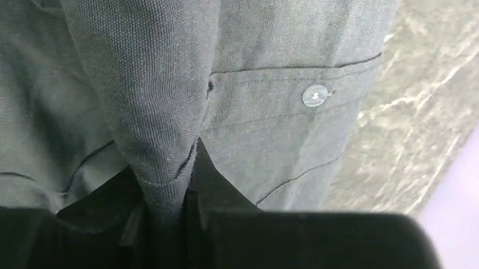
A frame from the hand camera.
Left or right: where is the button at (316,95) relative to the jaws?
right
